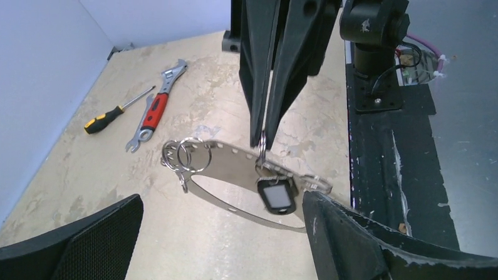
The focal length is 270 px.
The arm's lateral step to align the jaws with the black tag is 29 mm right.
The forward offset of the black tag from the gripper's fingertips along the gripper's axis is 14 mm.
